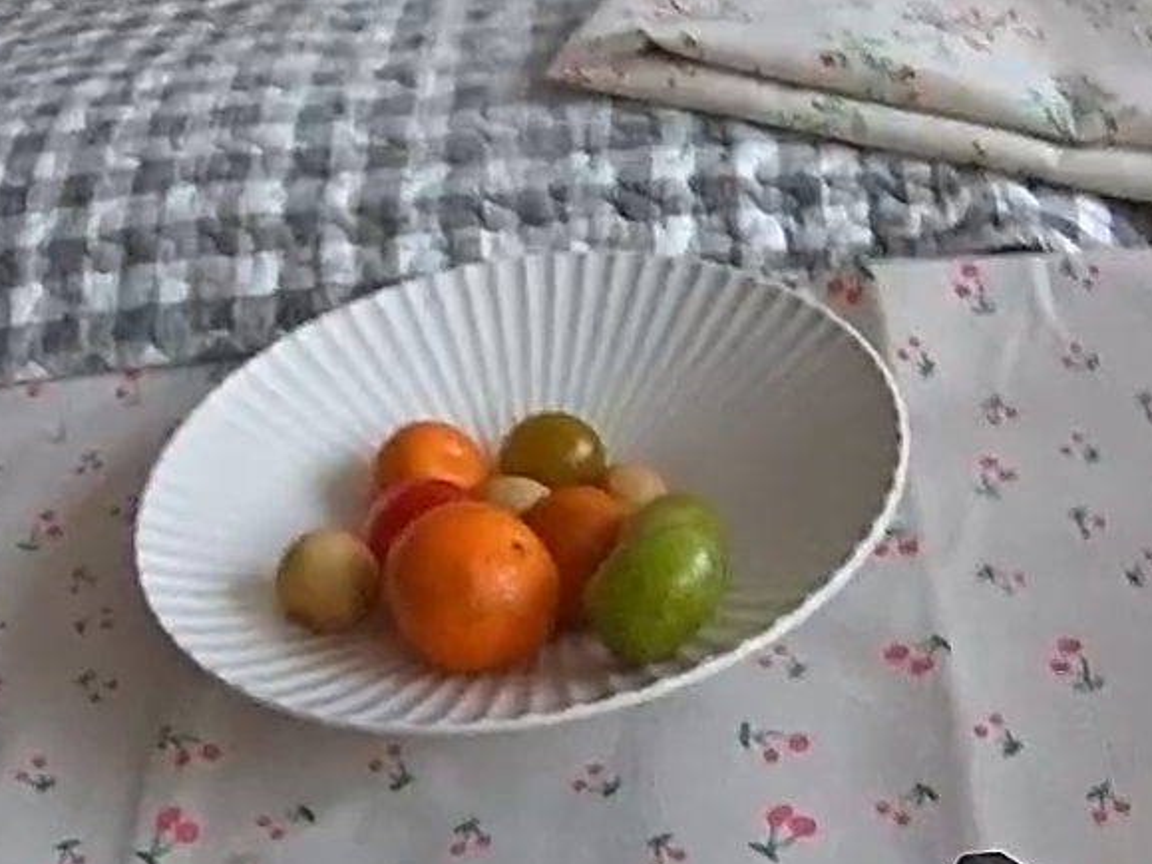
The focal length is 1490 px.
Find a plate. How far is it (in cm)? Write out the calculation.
Pixel: (723, 383)
Opposite edges: (140, 575), (902, 408)
Size in pixels = sqrt((902 - 140)^2 + (575 - 408)^2) = 780 px
True size ≈ 21.3 cm
Distance = focal length * true size / size in pixels = 1490 * 21.3 / 780 = 40.7 cm
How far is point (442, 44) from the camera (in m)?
0.62
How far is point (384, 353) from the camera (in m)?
0.48
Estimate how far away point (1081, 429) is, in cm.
43.0
